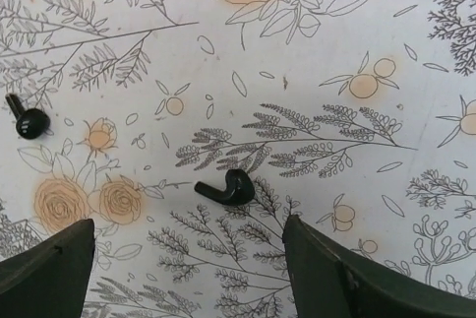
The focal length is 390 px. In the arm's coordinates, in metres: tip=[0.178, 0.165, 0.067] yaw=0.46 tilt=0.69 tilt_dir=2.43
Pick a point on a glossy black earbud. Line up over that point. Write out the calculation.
Glossy black earbud: at (239, 192)
Spot straight below the gripper: (222, 193)
Offset right in the image ≈ 0.009 m
Offset up in the image ≈ 0.002 m
Image right, in the arm's axes = (cos(yaw), sin(yaw)) = (cos(0.46), sin(0.46)) = (0.896, 0.444)
Image up, in the arm's axes = (-sin(yaw), cos(yaw)) = (-0.444, 0.896)
Move = offset right × image right + offset up × image up = 0.009 × (0.896, 0.444) + 0.002 × (-0.444, 0.896) = (0.007, 0.006) m
Goal = tip + move = (0.178, 0.165) + (0.007, 0.006) = (0.185, 0.171) m
Distance to move = √(0.007² + 0.006²) = 0.009 m
Lined up before moving (within 0.02 m)? 0.009 < 0.02, so yes
